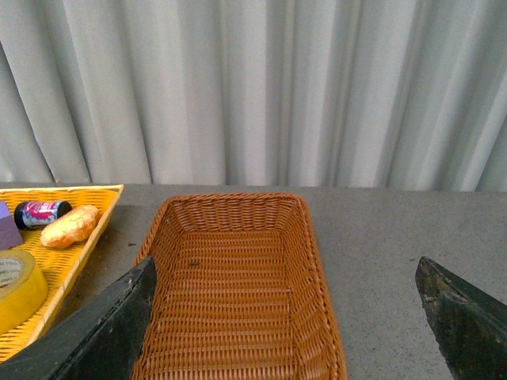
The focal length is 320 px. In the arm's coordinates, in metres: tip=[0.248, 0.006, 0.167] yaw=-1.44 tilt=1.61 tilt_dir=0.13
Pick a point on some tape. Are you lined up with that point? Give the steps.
Tape: at (24, 285)
Going straight down, the gripper lands: below the image
Offset right in the image: about -0.302 m
Offset up in the image: about 0.214 m
Image right, in the arm's axes = (cos(yaw), sin(yaw)) = (cos(-1.44), sin(-1.44)) = (0.130, -0.991)
Image up, in the arm's axes = (-sin(yaw), cos(yaw)) = (0.991, 0.130)
Move = offset right * image right + offset up * image up = -0.302 * (0.130, -0.991) + 0.214 * (0.991, 0.130) = (0.173, 0.327) m
New position = tip + move = (0.248, 0.006) + (0.173, 0.327) = (0.421, 0.333) m
Length of the move = sqrt(0.173^2 + 0.327^2) = 0.370 m
Lined up (within 0.02 m)? 0.370 >= 0.02, so no
